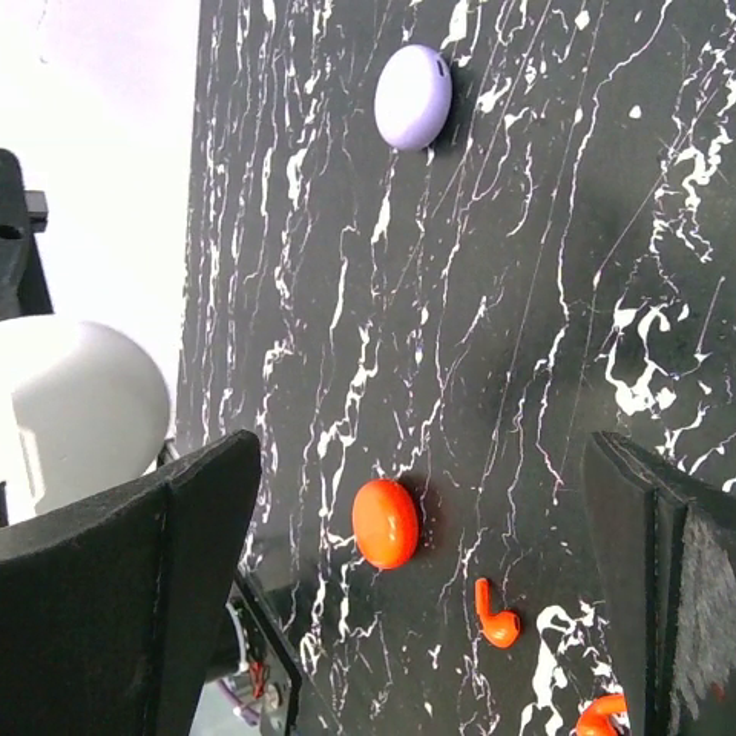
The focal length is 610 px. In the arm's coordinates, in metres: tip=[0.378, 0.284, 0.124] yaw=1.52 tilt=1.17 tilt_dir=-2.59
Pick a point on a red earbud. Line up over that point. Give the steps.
Red earbud: at (502, 627)
Spot straight below the gripper: (662, 418)
Error right in the image ≈ -0.074 m
Error up in the image ≈ -0.100 m
Image right, in the arm's axes = (cos(yaw), sin(yaw)) = (cos(1.52), sin(1.52)) = (0.051, 0.999)
Image up, in the arm's axes = (-sin(yaw), cos(yaw)) = (-0.999, 0.051)
Move = error right × image right + error up × image up = -0.074 × (0.051, 0.999) + (-0.100) × (-0.999, 0.051) = (0.096, -0.079) m
New position = tip + move = (0.378, 0.284) + (0.096, -0.079) = (0.474, 0.205) m
Distance to move = √(0.096² + (-0.079)²) = 0.124 m
Lined up already (within 0.02 m)? 0.124 ≥ 0.02, so no
